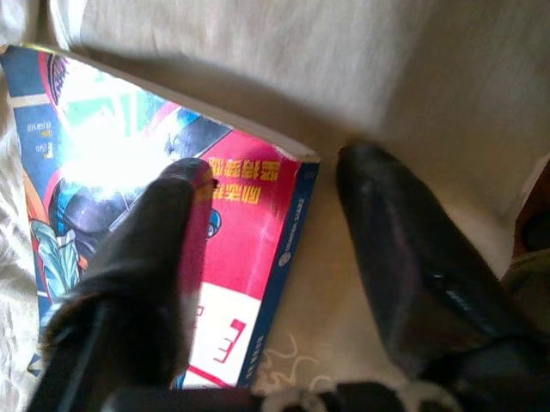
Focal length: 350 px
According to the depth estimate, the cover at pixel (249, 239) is 11.3 centimeters from the camera.
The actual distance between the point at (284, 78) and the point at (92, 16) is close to 8.5 centimeters.
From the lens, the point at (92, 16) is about 12.9 centimeters away.
